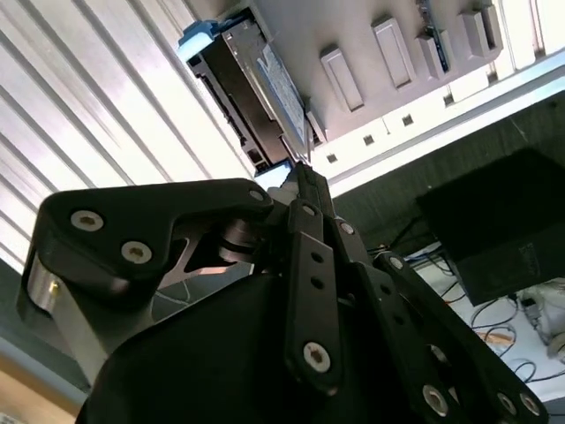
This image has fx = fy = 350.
From the camera's viewpoint, the farther of the surface at (493, 311) and the surface at (542, 165) is the surface at (493, 311).
The depth of the surface at (214, 197) is 4.0 in.
The surface at (23, 393) lies at roughly 22.6 in from the camera.
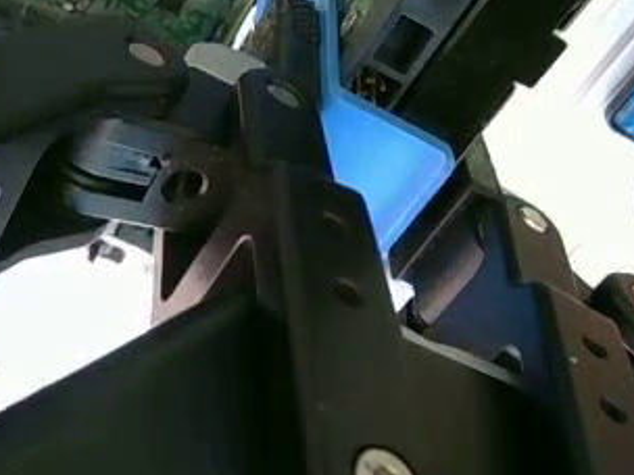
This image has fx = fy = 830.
From the camera's viewpoint, the farther of the surface at (245, 71) and the surface at (86, 432) is the surface at (245, 71).
The depth of the surface at (71, 423) is 2.6 in.
The surface at (163, 390) lies at roughly 2.8 in from the camera.
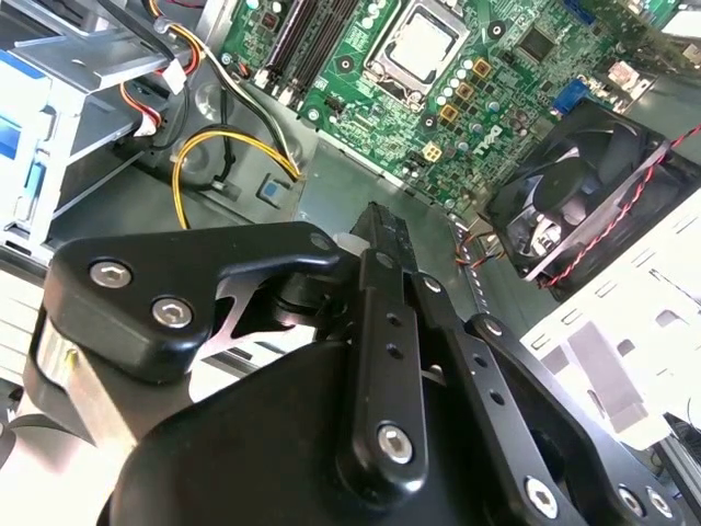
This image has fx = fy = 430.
From the camera's viewpoint, the farther of the surface at (526, 506) and the surface at (644, 166) is the surface at (644, 166).
The depth of the surface at (663, 410) is 19.8 in.
The surface at (69, 15) lies at roughly 11.8 in from the camera.
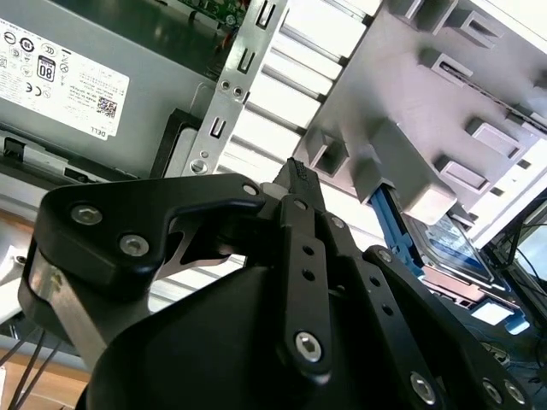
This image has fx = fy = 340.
From the camera's viewpoint, the farther of the surface at (448, 71) and the surface at (266, 135) is the surface at (266, 135).
The depth of the surface at (282, 96) is 13.3 in.
The surface at (495, 77) lies at roughly 12.4 in from the camera.
